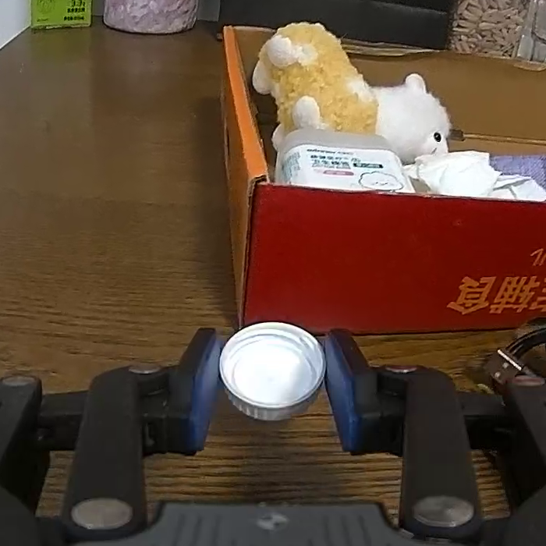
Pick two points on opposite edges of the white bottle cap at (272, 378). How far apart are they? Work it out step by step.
Real size ≈ 2.5 cm
Opposite edges: (272, 322), (272, 420)
Apparent size = 420 - 322 = 98 px
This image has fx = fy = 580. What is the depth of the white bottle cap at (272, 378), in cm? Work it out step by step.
Distance from the camera = focal length * real size / apparent size = 580 * 2.5 / 98 = 14.8 cm
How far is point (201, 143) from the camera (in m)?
0.39
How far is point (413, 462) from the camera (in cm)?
7.2
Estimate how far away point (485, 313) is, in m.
0.24
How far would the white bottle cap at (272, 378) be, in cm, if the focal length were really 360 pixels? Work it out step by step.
Distance from the camera = focal length * real size / apparent size = 360 * 2.5 / 98 = 9.2 cm
